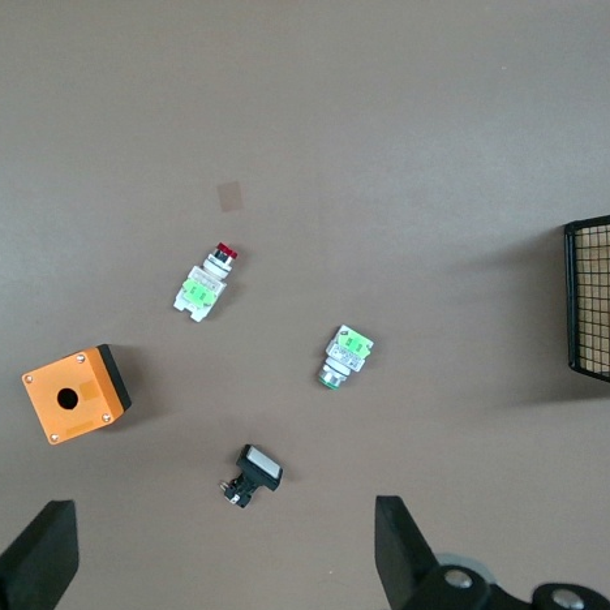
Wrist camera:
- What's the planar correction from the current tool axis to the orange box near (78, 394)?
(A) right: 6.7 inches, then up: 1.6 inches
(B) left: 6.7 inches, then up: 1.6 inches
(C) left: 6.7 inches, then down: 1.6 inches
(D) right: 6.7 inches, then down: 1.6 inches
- (C)
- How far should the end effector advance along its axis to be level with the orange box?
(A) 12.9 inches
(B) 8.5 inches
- (A)
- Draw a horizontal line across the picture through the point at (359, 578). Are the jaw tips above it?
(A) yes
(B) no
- (A)
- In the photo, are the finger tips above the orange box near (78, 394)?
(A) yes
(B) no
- (B)
